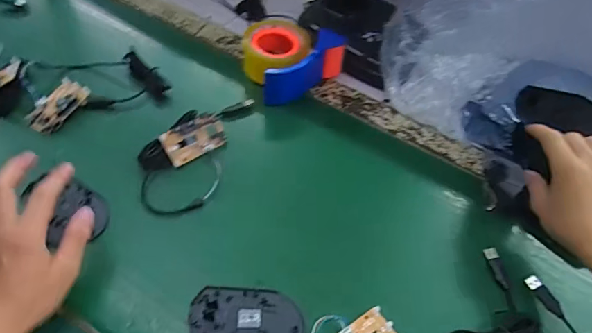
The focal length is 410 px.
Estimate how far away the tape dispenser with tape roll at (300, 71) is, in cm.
62.2
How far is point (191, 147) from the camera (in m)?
0.51
